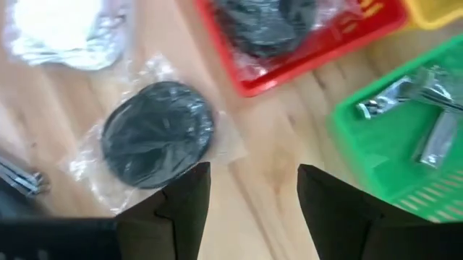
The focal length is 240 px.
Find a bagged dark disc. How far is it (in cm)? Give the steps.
Pixel: (158, 131)
Endpoints: (110, 168), (205, 101)
Apparent size = √((205 − 110)² + (168 − 101)²) = 116 px
Real size ≈ 9.8 cm
Distance from the camera = focal length × real size ÷ apparent size = 240 × 9.8 ÷ 116 = 20.3 cm
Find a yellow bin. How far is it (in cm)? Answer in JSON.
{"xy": [432, 13], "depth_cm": 14.4}
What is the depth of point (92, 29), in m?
0.181
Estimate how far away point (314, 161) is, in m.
0.199
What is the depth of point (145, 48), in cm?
20.0
